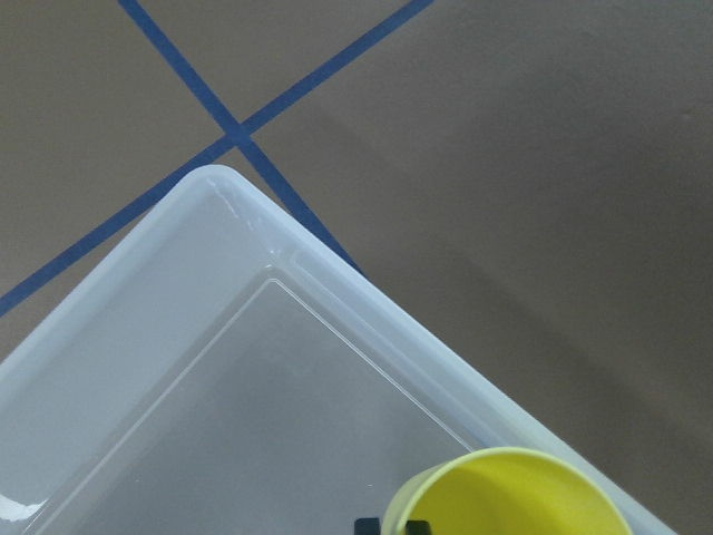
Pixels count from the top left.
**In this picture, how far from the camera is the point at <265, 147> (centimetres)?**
30.5

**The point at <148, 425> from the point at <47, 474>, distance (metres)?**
0.055

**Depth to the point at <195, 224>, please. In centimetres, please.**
29.0

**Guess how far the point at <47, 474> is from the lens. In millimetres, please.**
260

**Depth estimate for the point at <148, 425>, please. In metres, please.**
0.265

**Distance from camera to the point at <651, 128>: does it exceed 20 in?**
No

